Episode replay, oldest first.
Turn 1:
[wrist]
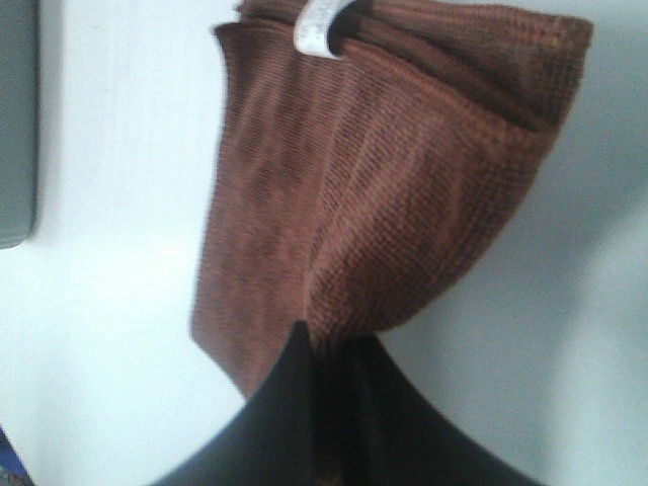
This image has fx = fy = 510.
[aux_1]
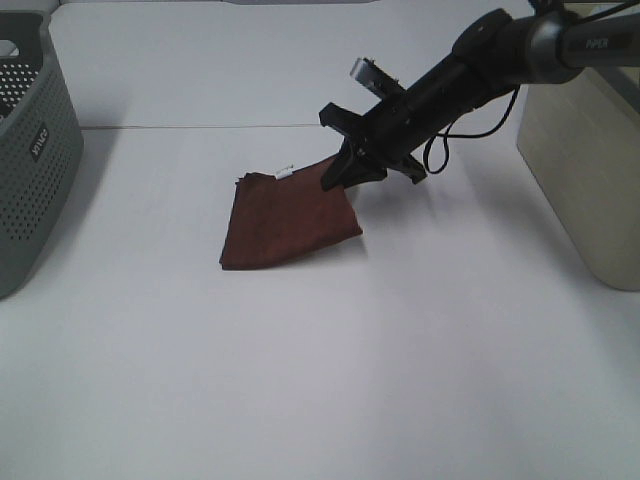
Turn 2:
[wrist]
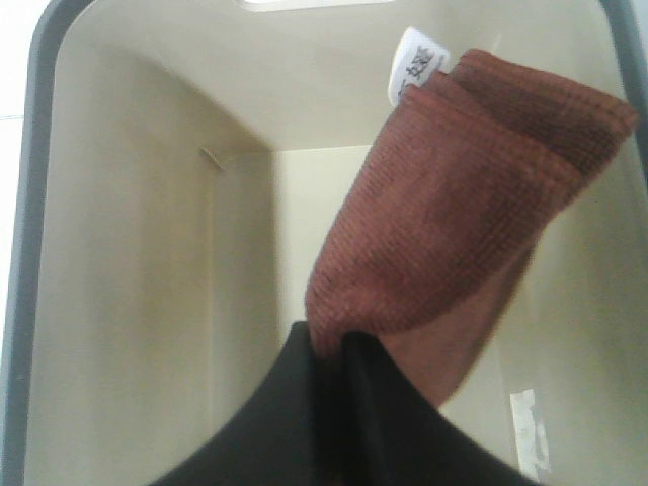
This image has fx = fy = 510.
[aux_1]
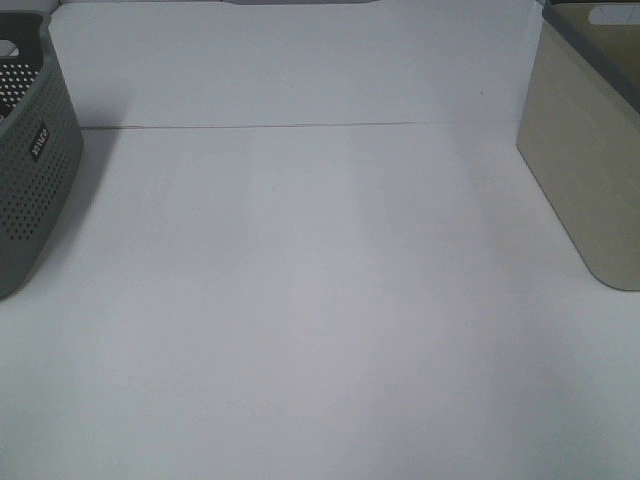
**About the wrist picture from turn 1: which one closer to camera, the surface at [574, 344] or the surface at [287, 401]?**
the surface at [287, 401]

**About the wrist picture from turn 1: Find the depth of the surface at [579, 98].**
13cm

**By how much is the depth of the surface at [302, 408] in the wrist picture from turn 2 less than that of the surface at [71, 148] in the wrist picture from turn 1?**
26cm

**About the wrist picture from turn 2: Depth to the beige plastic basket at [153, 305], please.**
30cm

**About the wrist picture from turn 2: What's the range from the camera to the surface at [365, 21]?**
27cm

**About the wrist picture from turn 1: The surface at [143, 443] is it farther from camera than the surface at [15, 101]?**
no

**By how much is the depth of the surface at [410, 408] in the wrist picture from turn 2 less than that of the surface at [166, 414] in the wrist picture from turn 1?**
21cm

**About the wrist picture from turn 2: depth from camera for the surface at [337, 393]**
11cm

